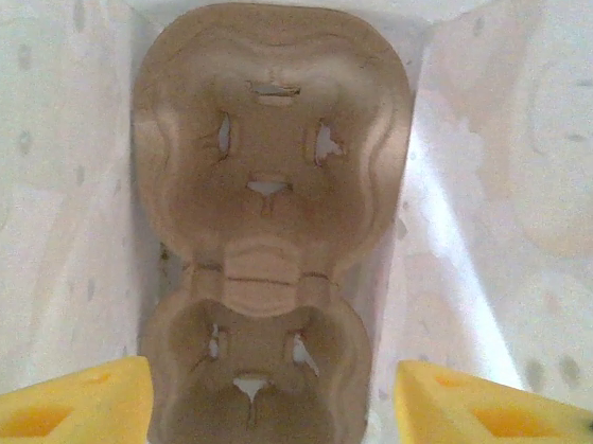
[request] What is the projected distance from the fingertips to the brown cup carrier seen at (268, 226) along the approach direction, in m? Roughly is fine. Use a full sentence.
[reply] The along-axis distance from the fingertips to the brown cup carrier seen at (268, 226) works out to 0.09 meters.
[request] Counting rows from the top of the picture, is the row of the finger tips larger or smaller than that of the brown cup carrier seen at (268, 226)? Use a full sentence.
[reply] The row number is larger for the finger tips.
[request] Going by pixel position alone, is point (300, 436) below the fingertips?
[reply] Yes.
